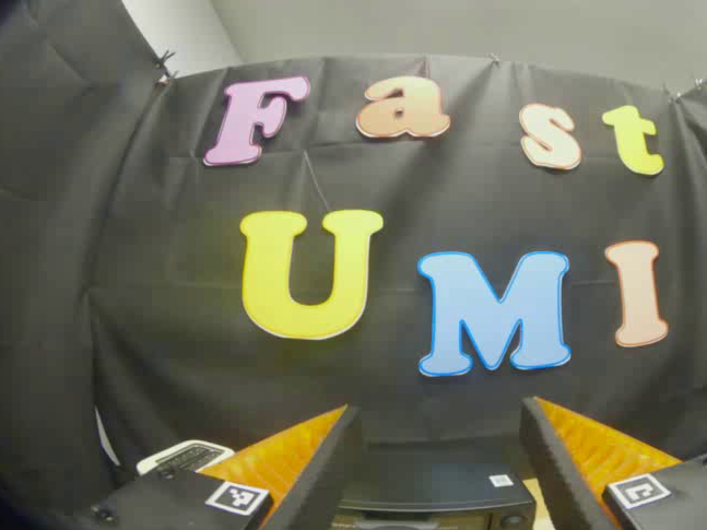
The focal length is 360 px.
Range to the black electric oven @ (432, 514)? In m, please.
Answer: 0.37 m
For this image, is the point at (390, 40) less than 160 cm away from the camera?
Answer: No
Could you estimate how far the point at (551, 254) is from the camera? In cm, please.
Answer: 75 cm
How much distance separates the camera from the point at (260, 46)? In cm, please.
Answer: 246 cm
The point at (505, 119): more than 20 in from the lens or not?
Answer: Yes
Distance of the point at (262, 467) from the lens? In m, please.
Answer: 0.10 m
